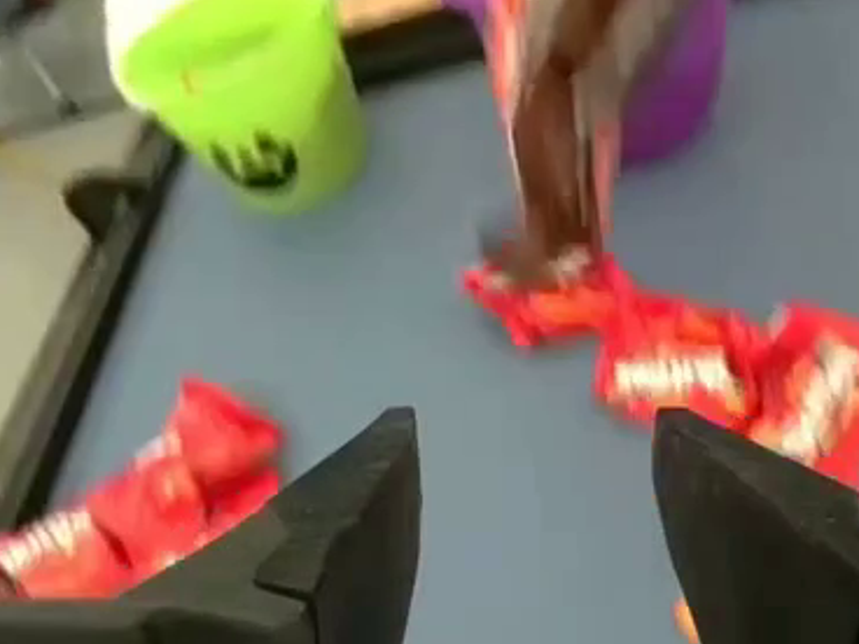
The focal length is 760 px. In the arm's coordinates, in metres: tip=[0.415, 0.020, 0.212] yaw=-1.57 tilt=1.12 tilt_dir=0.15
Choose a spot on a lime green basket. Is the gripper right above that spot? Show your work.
Lime green basket: pixel (264, 75)
Spot straight below the gripper: below the picture
Gap right in the picture ≈ -0.170 m
Gap up in the picture ≈ 0.356 m
Picture right, in the arm's axes = (cos(yaw), sin(yaw)) = (cos(-1.57), sin(-1.57)) = (0.001, -1.000)
Picture up, in the arm's axes = (-sin(yaw), cos(yaw)) = (1.000, 0.001)
Move = gap right * picture right + gap up * picture up = -0.170 * (0.001, -1.000) + 0.356 * (1.000, 0.001) = (0.356, 0.170) m
New position = tip + move = (0.415, 0.020) + (0.356, 0.170) = (0.771, 0.190) m
Distance to move = sqrt(0.356^2 + 0.170^2) = 0.395 m
Lined up (within 0.02 m)? 0.395 >= 0.02, so no
